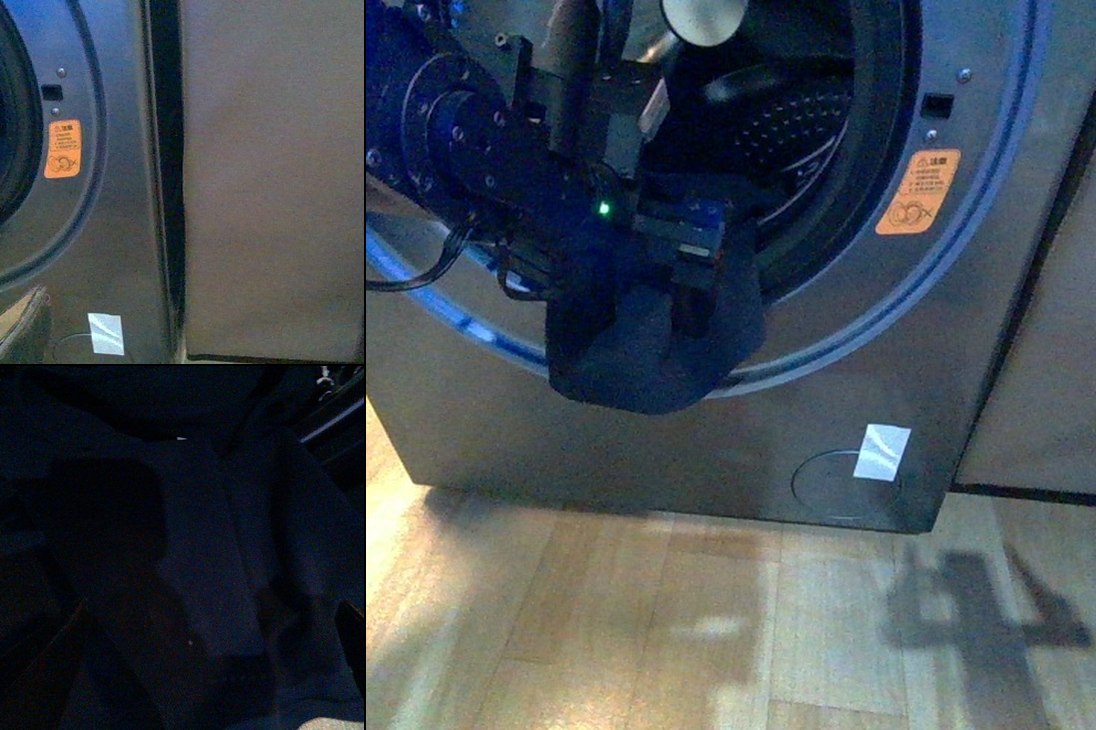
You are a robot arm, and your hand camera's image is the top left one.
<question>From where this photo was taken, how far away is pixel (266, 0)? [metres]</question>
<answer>0.365 metres</answer>
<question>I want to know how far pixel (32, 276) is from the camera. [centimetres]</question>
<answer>52.3 centimetres</answer>
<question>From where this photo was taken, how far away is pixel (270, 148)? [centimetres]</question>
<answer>43.2 centimetres</answer>
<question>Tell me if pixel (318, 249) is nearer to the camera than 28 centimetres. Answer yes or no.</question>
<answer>no</answer>
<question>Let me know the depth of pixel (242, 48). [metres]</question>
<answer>0.386 metres</answer>
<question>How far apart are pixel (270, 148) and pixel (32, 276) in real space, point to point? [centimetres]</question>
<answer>31.5 centimetres</answer>
